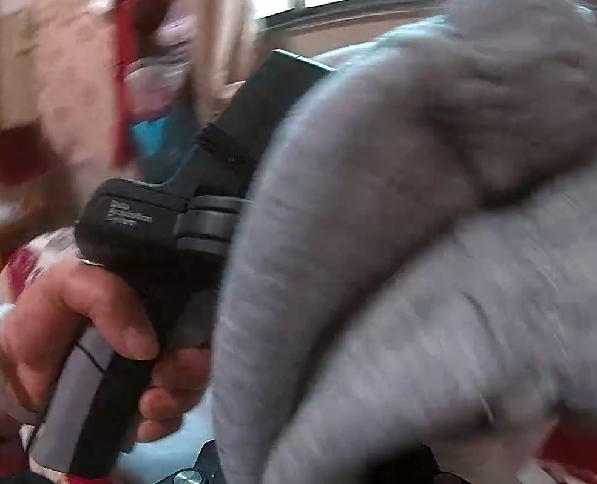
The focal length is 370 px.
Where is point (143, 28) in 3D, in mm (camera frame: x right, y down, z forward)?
(-566, -822, 1133)

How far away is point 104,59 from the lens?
1.287 meters

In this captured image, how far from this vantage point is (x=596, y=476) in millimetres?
250

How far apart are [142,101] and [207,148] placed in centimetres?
106.8

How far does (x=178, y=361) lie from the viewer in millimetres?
149

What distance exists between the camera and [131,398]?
14.3 cm

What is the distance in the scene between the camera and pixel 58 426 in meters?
0.129

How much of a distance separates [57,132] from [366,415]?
1.921 m

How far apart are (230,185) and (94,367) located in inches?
3.87

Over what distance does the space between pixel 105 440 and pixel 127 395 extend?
0.025 metres

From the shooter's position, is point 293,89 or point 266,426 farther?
point 293,89

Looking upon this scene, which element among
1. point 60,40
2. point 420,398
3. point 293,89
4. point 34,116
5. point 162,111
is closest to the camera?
point 420,398

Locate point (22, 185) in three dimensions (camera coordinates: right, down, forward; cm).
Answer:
(-128.4, -33.2, 138.4)

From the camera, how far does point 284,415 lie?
2.72 inches

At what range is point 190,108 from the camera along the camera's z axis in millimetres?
1158

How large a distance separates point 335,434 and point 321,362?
14 millimetres

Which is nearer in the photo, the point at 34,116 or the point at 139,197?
the point at 139,197

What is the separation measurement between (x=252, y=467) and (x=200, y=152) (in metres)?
0.116

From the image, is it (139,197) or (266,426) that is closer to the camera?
(266,426)

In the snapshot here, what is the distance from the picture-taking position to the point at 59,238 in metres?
0.765

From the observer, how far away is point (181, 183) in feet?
0.442

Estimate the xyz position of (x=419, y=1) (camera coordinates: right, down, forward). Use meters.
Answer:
(0.367, -0.798, 0.972)

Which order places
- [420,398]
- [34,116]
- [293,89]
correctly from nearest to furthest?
[420,398] → [293,89] → [34,116]
